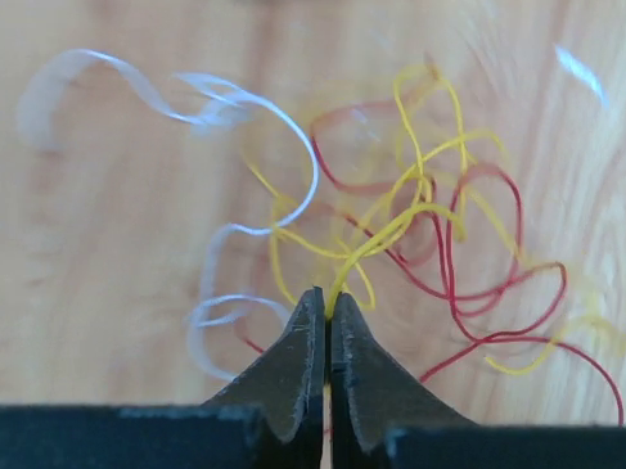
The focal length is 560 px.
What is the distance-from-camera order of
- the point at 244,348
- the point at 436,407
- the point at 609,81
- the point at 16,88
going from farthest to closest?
the point at 16,88 > the point at 244,348 > the point at 609,81 > the point at 436,407

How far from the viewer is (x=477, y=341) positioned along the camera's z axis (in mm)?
270

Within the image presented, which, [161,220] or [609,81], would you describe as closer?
[609,81]

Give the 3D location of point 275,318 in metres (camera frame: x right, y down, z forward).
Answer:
(-0.019, 0.043, 0.289)

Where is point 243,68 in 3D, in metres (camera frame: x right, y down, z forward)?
(-0.036, -0.085, 0.288)

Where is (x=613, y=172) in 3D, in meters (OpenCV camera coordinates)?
(0.142, -0.029, 0.256)

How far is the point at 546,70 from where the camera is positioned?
0.261 m

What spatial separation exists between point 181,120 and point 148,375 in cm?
13.8

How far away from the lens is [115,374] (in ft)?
1.004

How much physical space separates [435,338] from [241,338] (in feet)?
0.328

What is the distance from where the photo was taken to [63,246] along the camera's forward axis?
30.9cm

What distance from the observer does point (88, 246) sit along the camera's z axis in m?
0.307

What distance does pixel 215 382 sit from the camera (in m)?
0.296

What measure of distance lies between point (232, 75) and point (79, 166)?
0.322ft

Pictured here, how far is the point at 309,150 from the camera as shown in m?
0.283

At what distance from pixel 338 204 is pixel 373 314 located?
0.058 meters

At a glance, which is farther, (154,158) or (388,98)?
(154,158)

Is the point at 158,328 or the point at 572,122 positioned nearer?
the point at 572,122

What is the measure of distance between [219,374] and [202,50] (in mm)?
170

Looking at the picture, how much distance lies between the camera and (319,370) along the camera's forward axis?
0.308ft

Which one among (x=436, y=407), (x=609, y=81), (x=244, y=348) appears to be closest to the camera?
(x=436, y=407)

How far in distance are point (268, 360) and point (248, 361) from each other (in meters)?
0.201

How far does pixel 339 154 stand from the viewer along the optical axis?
0.280 metres
